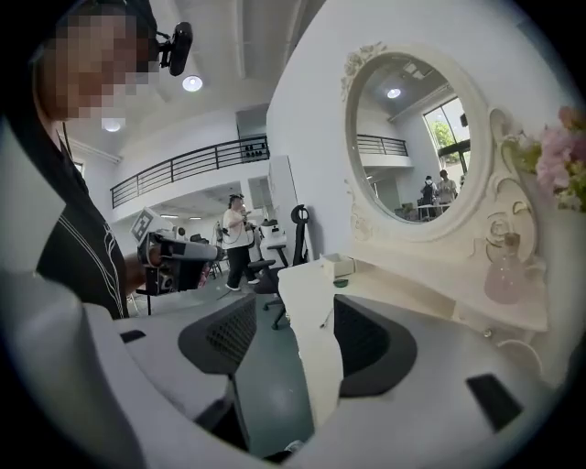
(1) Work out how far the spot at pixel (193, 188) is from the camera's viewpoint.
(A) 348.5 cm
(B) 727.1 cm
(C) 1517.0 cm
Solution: A
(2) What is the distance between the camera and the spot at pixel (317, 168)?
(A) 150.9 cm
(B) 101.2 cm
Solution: B
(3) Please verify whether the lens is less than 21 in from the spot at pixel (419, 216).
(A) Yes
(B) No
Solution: A
